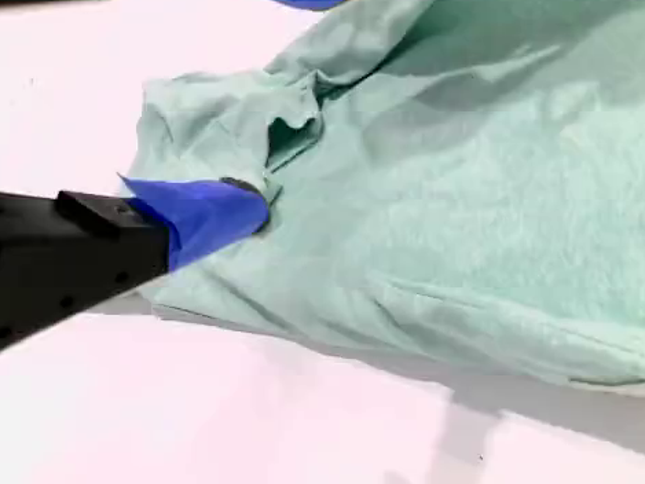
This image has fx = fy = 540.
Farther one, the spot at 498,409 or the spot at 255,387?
The spot at 255,387 is the farther one.
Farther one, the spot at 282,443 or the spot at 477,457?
The spot at 282,443 is the farther one.
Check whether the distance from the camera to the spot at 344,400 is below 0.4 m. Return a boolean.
True
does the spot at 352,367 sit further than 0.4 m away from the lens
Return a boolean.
False
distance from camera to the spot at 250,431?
The spot at 250,431 sits about 0.181 m away.
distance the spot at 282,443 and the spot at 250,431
Approximately 0.014 m.
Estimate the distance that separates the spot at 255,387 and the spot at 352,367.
Just about 0.039 m.
